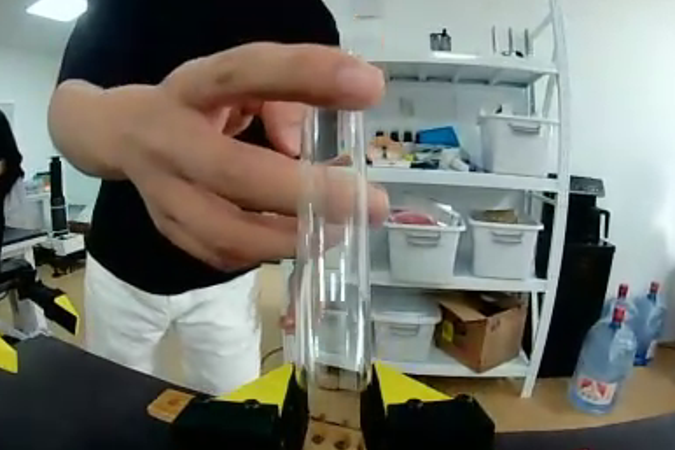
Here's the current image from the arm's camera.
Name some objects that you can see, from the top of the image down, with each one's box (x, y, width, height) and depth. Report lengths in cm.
- white metal shelf: [365, 53, 193, 35], 143.0 cm
- white storage bin: [479, 114, 77, 63], 129.3 cm
- white metal shelf: [367, 166, 191, 27], 141.3 cm
- white storage bin: [385, 214, 80, 70], 133.7 cm
- white storage bin: [470, 219, 72, 61], 134.2 cm
- white metal shelf: [371, 259, 176, 33], 138.9 cm
- blue water jug: [630, 282, 35, 84], 143.5 cm
- white storage bin: [371, 289, 70, 73], 150.3 cm
- cardboard box: [435, 294, 93, 79], 140.5 cm
- blue water jug: [568, 306, 69, 107], 119.4 cm
- white metal shelf: [383, 345, 147, 33], 152.1 cm

